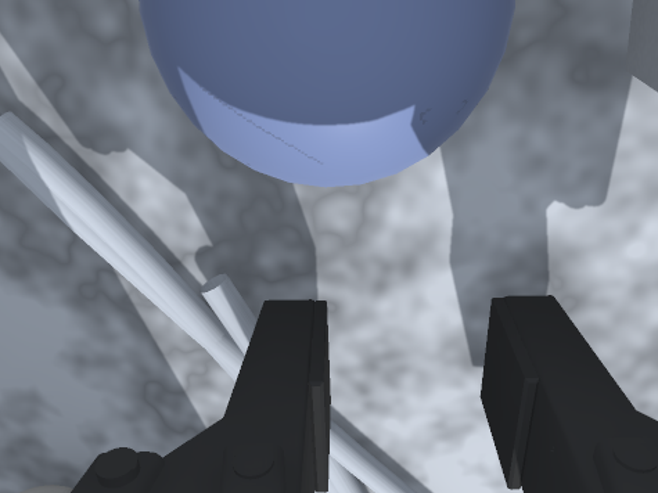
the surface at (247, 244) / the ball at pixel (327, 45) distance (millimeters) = 60
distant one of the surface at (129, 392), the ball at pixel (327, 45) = surface at (129, 392)
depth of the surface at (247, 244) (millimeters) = 106
